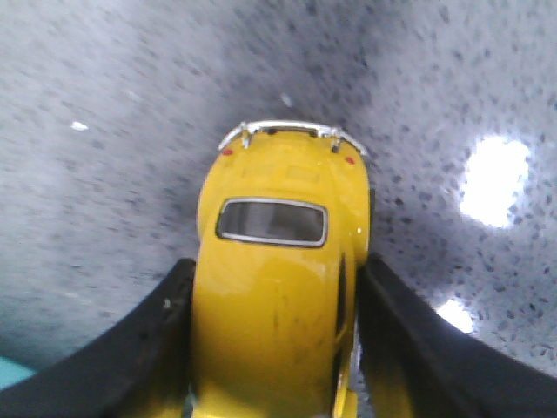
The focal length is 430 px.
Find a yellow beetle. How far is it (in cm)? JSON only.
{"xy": [283, 211], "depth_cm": 9.8}
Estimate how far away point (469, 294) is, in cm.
12.5
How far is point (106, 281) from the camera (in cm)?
15.6
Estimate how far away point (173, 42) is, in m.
0.134
